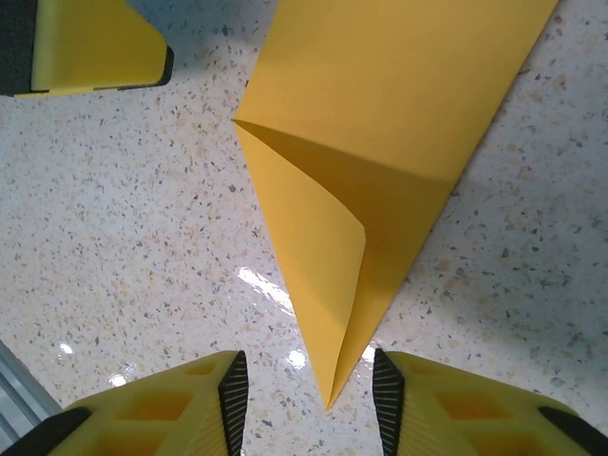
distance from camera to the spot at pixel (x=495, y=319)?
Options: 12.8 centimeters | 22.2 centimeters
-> 12.8 centimeters
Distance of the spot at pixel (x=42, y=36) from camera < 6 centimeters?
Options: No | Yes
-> No
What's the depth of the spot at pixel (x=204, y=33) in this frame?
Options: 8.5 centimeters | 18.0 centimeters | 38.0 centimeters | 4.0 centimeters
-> 18.0 centimeters
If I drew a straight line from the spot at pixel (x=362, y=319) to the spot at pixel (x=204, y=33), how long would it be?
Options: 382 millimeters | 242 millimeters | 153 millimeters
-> 153 millimeters
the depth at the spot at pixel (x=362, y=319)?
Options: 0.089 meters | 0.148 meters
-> 0.148 meters
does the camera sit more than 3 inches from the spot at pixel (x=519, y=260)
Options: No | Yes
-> Yes
